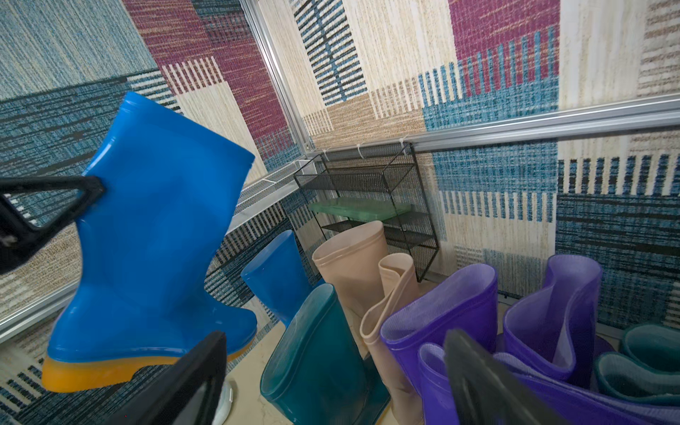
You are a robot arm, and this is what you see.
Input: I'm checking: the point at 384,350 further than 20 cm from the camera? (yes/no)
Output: yes
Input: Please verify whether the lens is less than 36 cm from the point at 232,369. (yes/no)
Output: no
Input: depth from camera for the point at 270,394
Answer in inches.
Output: 11.1 in
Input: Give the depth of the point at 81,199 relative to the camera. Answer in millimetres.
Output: 212 mm
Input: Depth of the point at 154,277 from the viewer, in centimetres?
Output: 25.0 cm
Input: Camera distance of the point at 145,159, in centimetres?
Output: 23.7 cm
